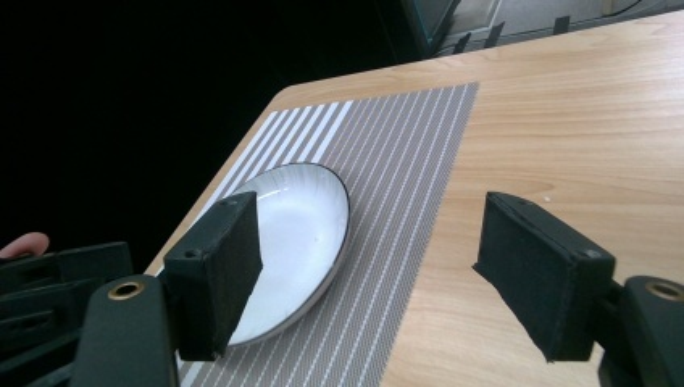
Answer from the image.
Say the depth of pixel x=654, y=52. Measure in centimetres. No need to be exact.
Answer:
27 centimetres, roughly.
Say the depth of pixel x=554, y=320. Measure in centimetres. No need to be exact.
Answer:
7 centimetres, roughly.
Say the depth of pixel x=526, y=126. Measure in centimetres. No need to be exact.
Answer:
28 centimetres, roughly.
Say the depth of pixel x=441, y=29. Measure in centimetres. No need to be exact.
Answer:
157 centimetres, roughly.
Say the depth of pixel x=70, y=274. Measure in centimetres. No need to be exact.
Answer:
22 centimetres, roughly.
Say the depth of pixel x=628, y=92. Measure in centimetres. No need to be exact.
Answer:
26 centimetres, roughly.
